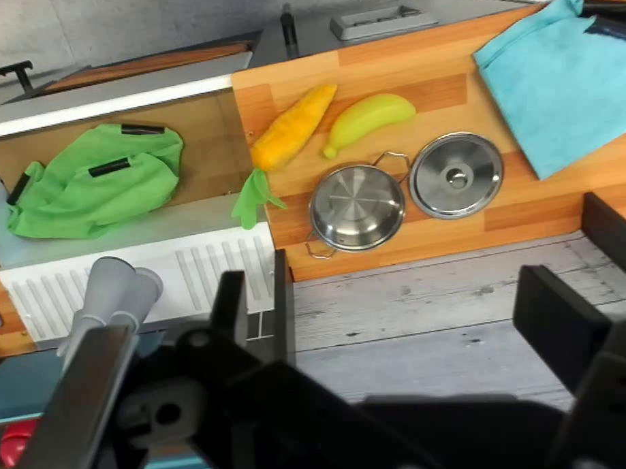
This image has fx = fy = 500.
1. What is the depth value of the faucet at (112, 292)?
Roughly 38.7 cm.
2. Range to the point at (324, 19)?
Roughly 83.2 cm.
3. I want to know how far the point at (171, 183) is from the camera.
Roughly 56.4 cm.
4. How far is the point at (7, 142) from the faucet at (112, 292)?
Roughly 31.1 cm.
5. How far is the point at (324, 19) from the point at (171, 183)?
Roughly 44.1 cm.
6. The point at (7, 142) — depth?
Roughly 57.2 cm.
